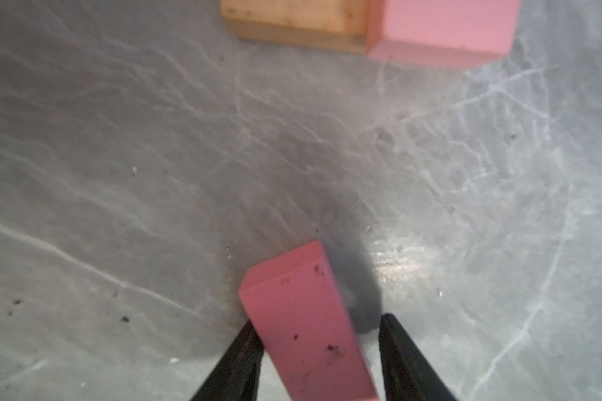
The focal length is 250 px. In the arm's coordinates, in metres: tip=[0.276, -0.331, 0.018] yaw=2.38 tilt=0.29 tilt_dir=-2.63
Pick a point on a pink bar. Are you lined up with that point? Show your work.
Pink bar: pixel (290, 297)
Where the gripper would land: (320, 331)
Error right in the picture ≈ -0.010 m
Error up in the picture ≈ 0.021 m
Picture right, in the arm's axes = (cos(yaw), sin(yaw)) = (cos(2.38), sin(2.38)) = (-0.724, 0.690)
Picture up, in the arm's axes = (-sin(yaw), cos(yaw)) = (-0.690, -0.724)
Move = error right * picture right + error up * picture up = -0.010 * (-0.724, 0.690) + 0.021 * (-0.690, -0.724) = (-0.007, -0.022) m
New position = tip + move = (0.276, -0.331) + (-0.007, -0.022) = (0.269, -0.353) m
Distance to move = sqrt((-0.007)^2 + (-0.022)^2) = 0.023 m
Lined up (within 0.02 m)? 0.023 >= 0.02, so no
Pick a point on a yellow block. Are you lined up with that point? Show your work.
Yellow block: pixel (305, 6)
Where the gripper would land: (320, 331)
Error right in the picture ≈ -0.004 m
Error up in the picture ≈ 0.097 m
Picture right, in the arm's axes = (cos(yaw), sin(yaw)) = (cos(2.38), sin(2.38)) = (-0.724, 0.690)
Picture up, in the arm's axes = (-sin(yaw), cos(yaw)) = (-0.690, -0.724)
Move = error right * picture right + error up * picture up = -0.004 * (-0.724, 0.690) + 0.097 * (-0.690, -0.724) = (-0.064, -0.073) m
New position = tip + move = (0.276, -0.331) + (-0.064, -0.073) = (0.212, -0.404) m
Distance to move = sqrt((-0.064)^2 + (-0.073)^2) = 0.097 m
Lined up (within 0.02 m)? 0.097 >= 0.02, so no
